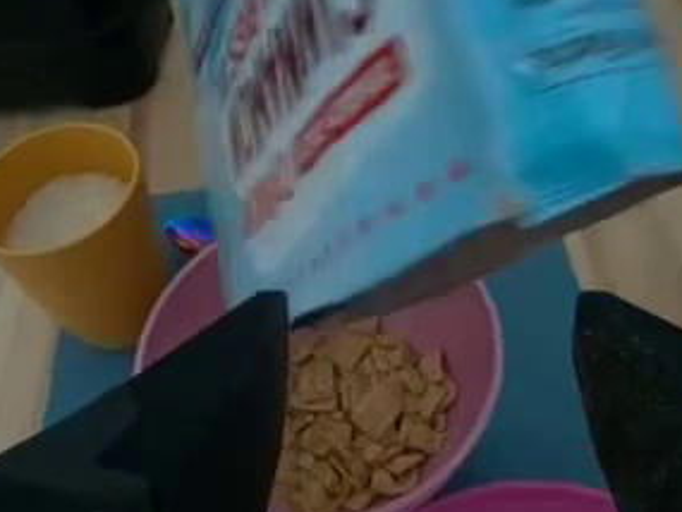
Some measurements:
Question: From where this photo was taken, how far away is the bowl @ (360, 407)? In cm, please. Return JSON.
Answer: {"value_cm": 35.9}

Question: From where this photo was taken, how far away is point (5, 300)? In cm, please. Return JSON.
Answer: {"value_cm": 45.4}

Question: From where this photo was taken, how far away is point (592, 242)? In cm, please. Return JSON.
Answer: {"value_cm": 43.7}

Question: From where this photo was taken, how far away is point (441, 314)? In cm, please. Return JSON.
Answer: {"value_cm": 34.1}

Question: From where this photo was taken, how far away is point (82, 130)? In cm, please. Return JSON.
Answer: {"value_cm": 37.5}

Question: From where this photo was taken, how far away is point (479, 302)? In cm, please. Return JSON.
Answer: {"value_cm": 32.4}

